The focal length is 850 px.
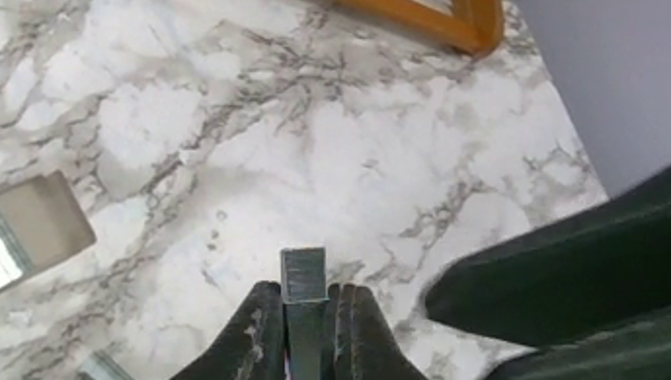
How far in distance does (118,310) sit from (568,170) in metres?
0.421

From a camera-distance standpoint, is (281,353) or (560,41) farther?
(560,41)

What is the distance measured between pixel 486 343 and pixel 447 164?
12.6cm

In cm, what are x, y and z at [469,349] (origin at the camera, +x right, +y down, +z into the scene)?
(8.8, 10.5, 55.4)

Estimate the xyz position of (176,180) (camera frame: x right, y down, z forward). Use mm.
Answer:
(-82, -5, 442)

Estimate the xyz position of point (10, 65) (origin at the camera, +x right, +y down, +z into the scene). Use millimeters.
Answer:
(-152, -59, 399)

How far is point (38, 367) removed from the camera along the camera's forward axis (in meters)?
0.369

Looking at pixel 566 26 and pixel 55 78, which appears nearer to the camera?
pixel 55 78

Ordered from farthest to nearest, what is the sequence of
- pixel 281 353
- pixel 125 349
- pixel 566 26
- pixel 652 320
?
pixel 566 26 > pixel 125 349 > pixel 652 320 > pixel 281 353

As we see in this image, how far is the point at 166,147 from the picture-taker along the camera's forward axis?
0.443 metres

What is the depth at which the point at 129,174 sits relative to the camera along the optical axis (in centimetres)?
42.5

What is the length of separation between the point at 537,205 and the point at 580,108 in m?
0.152

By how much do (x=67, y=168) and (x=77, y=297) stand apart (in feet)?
0.204

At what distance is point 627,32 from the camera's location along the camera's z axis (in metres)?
0.707

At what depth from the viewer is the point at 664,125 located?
0.717 metres

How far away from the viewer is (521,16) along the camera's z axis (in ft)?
2.485

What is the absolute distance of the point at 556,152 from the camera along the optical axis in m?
0.687

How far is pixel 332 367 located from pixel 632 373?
2.60 inches

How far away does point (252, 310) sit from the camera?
127 millimetres

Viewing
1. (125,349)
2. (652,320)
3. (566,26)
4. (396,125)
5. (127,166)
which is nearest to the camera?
(652,320)

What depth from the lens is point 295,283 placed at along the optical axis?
141 mm

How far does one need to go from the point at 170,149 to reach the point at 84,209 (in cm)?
6.1

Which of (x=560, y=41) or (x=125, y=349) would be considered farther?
(x=560, y=41)
